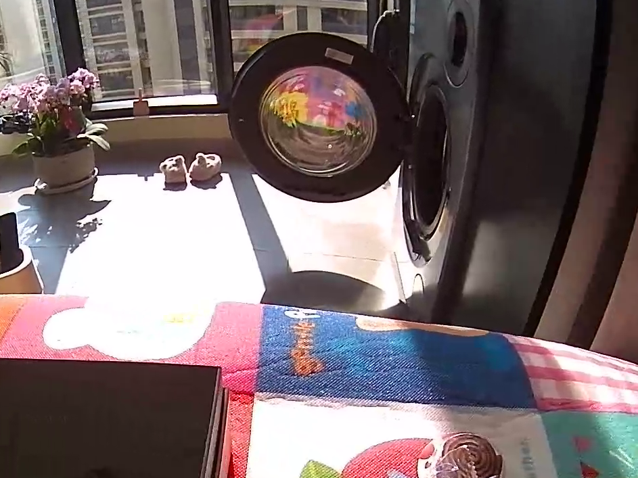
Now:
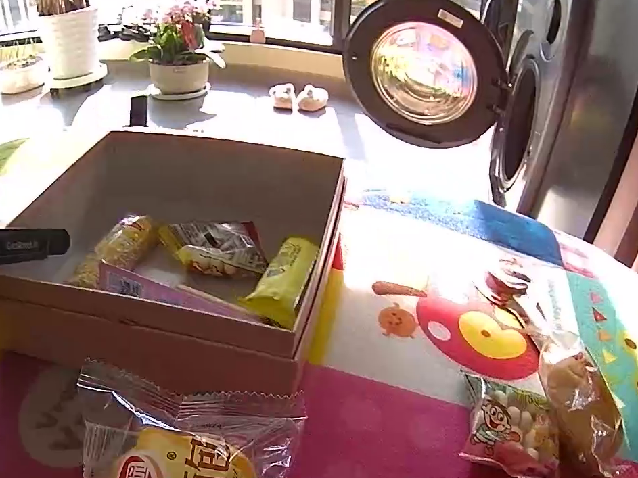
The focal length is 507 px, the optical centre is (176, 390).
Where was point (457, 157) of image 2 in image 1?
[364, 206]
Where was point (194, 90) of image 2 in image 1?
[82, 179]
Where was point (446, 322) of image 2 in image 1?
out of view
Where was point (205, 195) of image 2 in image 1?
[36, 436]
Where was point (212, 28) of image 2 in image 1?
[95, 107]
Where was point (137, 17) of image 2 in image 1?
[15, 107]
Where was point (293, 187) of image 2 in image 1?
[149, 417]
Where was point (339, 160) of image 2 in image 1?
[208, 373]
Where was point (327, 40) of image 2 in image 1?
[213, 99]
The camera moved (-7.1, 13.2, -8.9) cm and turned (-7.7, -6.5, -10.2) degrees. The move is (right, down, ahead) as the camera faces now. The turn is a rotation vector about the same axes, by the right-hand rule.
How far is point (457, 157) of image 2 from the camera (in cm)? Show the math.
Same point in image 1: (364, 206)
Lens distortion: too large to triangulate
Depth ≈ 149.9 cm
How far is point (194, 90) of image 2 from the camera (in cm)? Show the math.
Same point in image 1: (82, 179)
Lens distortion: too large to triangulate
Depth ≈ 189.1 cm
